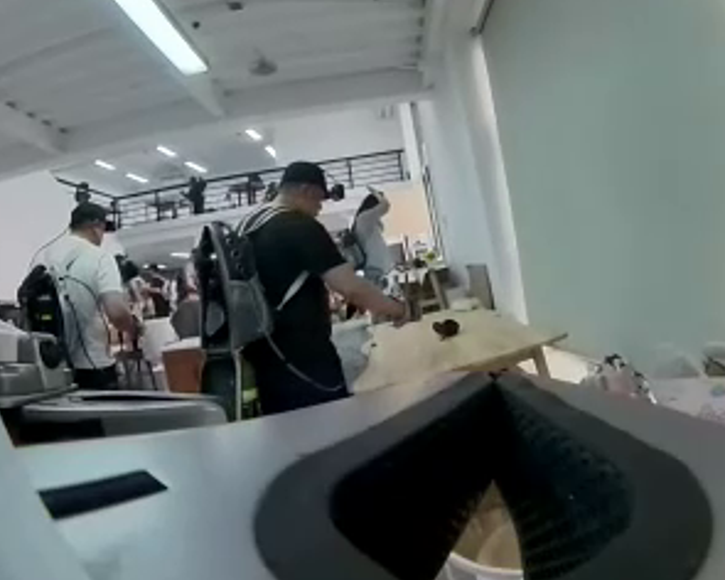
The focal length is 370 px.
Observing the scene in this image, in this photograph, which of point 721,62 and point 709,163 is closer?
point 721,62

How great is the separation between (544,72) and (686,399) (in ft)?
4.47

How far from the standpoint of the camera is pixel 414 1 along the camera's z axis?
2051 mm

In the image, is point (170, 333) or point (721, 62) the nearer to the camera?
point (721, 62)

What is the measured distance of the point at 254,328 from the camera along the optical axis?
1313mm

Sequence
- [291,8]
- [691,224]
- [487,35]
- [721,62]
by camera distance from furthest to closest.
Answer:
[291,8] > [487,35] > [691,224] > [721,62]

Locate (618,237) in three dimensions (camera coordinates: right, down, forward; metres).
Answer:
(0.854, -0.150, 1.050)

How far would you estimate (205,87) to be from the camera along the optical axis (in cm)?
285.3

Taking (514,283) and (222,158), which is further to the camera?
(222,158)

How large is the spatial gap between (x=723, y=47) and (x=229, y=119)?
358.7 cm

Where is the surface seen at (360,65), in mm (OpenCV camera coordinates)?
(-126, -1915, 2925)

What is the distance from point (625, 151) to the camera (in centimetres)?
87.5

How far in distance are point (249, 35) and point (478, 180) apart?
195.0cm

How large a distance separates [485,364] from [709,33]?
120.2 centimetres

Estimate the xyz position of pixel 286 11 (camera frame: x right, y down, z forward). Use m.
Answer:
(-0.634, -1.774, 2.126)

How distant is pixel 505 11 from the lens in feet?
4.74

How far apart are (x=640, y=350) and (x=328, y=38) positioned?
2.86m

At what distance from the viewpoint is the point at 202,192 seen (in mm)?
4591

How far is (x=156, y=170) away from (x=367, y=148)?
8.993 ft

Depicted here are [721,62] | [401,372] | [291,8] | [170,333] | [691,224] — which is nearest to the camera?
[721,62]

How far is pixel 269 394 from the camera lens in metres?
1.36

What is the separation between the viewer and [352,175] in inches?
159.42

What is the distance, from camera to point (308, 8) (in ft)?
6.93
